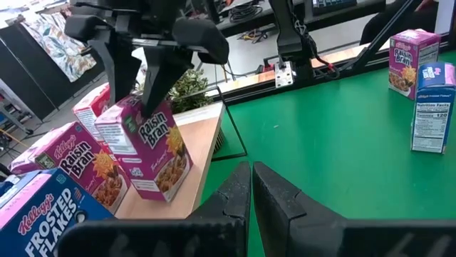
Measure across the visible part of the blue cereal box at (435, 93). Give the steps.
Actual span ≈ 13.8 cm
Edge pixels: (428, 151), (439, 62)
Apparent span = √((439 - 428)² + (151 - 62)²) = 90 px
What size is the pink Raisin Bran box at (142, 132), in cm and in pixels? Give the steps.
Actual span ≈ 13.0 cm
Edge pixels: (122, 100), (178, 188)
Apparent span = √((178 - 122)² + (188 - 100)²) = 104 px
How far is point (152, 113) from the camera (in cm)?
25.3
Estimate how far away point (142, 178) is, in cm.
26.7
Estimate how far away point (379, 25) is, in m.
1.13
